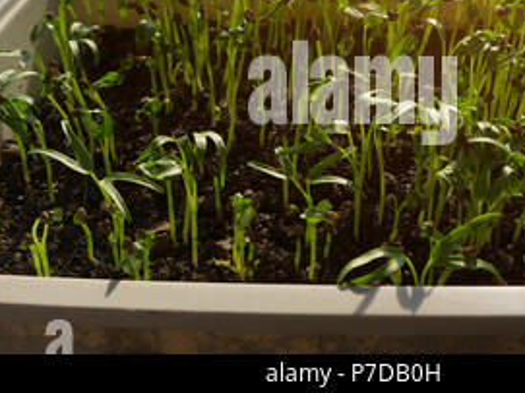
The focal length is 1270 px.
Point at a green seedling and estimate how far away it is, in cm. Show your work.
Location: (185, 171)
Edge pixels: (175, 138), (194, 264)
Span in the image = sqrt((194 - 175)^2 + (264 - 138)^2) = 127 px
Physical span: about 6.0 cm
Distance from the camera = focal length * physical span / span in the image = 1270 * 6.0 / 127 = 60.0 cm
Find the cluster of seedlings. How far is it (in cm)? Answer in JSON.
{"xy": [367, 186], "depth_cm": 66.6}
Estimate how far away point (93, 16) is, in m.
0.796
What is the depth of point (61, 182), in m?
0.674
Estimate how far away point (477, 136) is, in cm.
58.1
